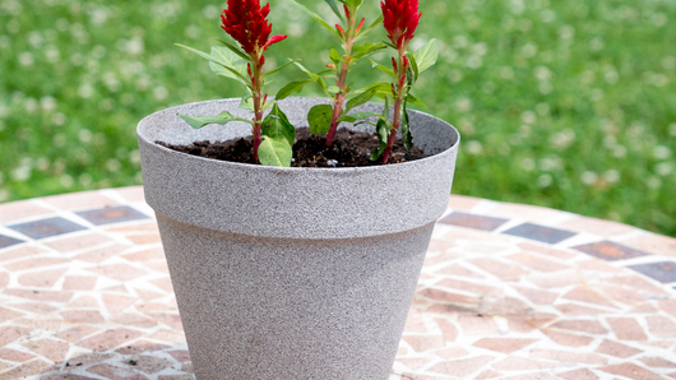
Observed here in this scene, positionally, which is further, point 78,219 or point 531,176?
point 531,176

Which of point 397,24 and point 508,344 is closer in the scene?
point 397,24

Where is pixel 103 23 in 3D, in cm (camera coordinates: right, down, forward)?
(-148, -105, 640)

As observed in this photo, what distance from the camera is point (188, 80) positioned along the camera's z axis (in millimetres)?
5740

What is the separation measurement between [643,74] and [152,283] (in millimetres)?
4013

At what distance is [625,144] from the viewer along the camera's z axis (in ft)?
17.6

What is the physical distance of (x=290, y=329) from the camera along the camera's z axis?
2.17m

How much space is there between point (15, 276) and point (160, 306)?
0.47m

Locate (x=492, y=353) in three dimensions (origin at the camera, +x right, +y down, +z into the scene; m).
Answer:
(0.42, 0.45, 2.80)

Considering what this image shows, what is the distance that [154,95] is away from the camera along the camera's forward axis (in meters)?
5.53

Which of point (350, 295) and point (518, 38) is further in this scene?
point (518, 38)

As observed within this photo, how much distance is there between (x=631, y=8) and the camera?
7.15 metres

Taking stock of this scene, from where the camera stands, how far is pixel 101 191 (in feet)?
12.6

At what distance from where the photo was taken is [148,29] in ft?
20.8

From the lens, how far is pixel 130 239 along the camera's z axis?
11.5 ft

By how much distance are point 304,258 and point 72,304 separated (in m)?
1.16

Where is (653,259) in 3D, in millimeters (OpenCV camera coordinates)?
(1055, 232, 3421)

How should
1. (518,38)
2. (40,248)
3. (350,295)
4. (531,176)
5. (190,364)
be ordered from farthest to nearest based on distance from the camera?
1. (518,38)
2. (531,176)
3. (40,248)
4. (190,364)
5. (350,295)

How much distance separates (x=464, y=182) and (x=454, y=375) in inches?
93.0

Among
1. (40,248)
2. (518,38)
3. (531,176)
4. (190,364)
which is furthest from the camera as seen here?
(518,38)

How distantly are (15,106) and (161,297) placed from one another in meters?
2.59

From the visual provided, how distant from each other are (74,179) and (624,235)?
2.54 meters

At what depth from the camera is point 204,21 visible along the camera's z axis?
646 centimetres
